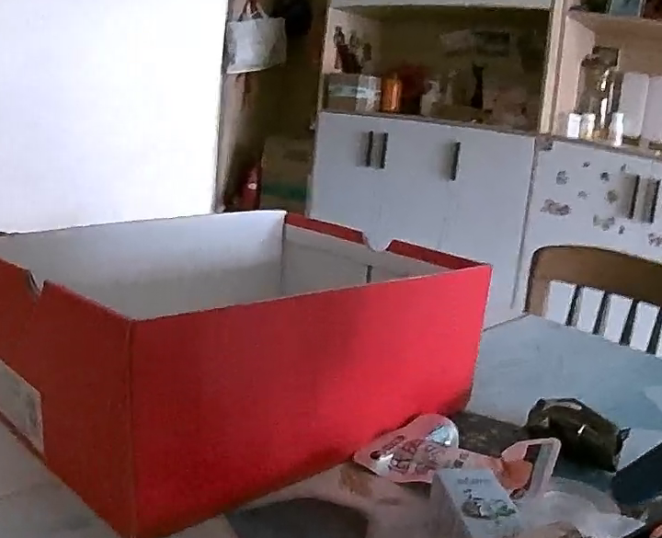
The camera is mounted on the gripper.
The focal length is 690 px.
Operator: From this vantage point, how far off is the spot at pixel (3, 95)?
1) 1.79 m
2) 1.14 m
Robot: 2)
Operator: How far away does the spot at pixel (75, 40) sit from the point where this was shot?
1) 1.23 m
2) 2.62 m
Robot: 1)
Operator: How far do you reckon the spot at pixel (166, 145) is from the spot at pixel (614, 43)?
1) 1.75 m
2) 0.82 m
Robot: 1)
